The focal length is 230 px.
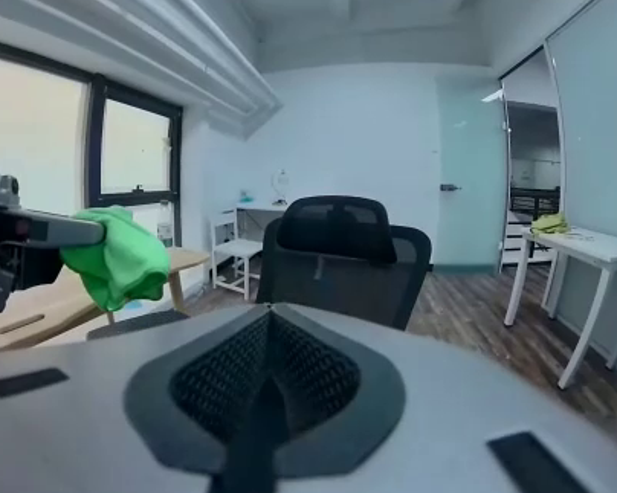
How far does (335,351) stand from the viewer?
0.081 meters

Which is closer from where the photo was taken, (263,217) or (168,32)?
(168,32)

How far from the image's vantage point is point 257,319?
0.100 meters

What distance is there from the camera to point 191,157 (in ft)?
6.510

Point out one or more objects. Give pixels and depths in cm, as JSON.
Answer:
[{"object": "cloth", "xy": [130, 255], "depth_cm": 19.6}]

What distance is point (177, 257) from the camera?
0.842 m

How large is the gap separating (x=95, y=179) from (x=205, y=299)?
1.370m

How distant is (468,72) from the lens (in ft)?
6.814

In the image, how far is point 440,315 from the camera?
75.83 inches

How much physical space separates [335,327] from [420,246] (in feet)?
2.078

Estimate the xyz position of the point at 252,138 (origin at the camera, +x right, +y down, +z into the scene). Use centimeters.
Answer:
(-72.9, -143.4, 276.7)

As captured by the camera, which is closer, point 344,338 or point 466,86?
point 344,338

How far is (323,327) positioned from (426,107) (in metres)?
3.083

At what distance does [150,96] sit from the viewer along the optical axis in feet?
4.686

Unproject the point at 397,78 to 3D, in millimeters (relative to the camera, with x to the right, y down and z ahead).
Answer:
(1164, -1949, 2267)

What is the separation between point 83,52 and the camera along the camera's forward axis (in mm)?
625

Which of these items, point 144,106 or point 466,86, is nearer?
point 144,106

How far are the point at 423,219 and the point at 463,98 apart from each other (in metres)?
1.546
